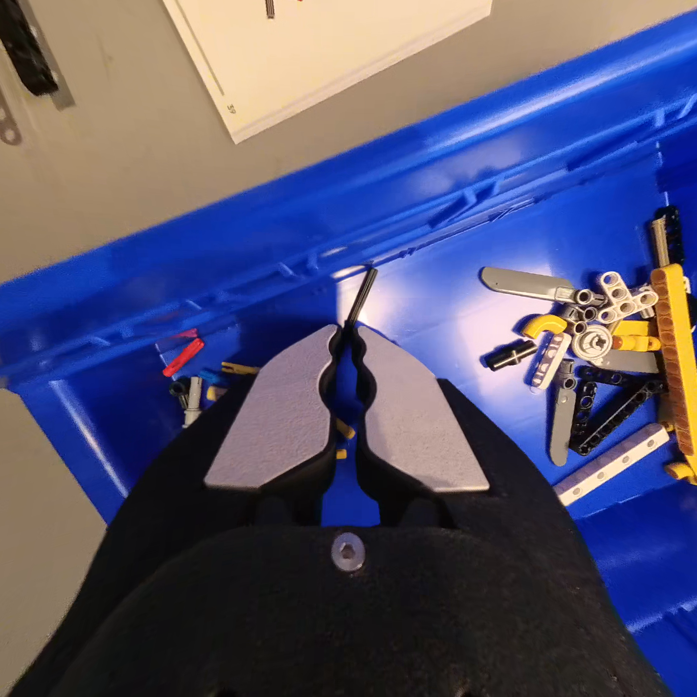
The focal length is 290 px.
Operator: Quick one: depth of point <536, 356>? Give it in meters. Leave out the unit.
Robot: 0.157
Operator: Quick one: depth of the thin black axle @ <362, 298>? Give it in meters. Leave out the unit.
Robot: 0.142
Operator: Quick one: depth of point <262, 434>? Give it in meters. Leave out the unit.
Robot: 0.075
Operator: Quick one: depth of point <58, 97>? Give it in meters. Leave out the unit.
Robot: 0.123
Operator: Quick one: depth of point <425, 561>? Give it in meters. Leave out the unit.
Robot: 0.049
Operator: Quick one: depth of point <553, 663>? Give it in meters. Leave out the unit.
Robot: 0.039
